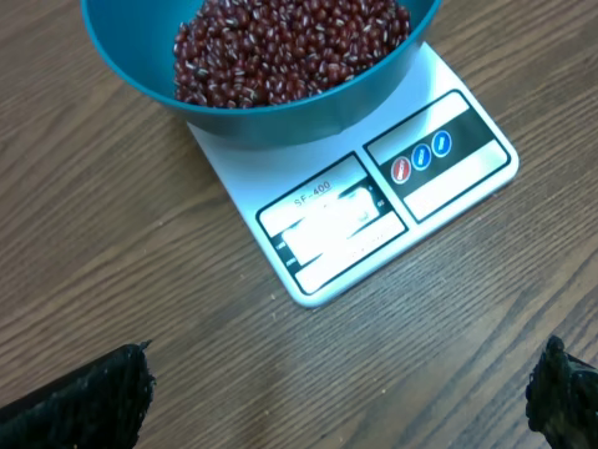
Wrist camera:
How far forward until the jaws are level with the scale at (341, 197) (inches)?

around 5.6 in

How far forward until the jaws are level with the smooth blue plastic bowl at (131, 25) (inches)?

around 6.2 in

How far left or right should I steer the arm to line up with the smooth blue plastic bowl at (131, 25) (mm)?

109 mm left

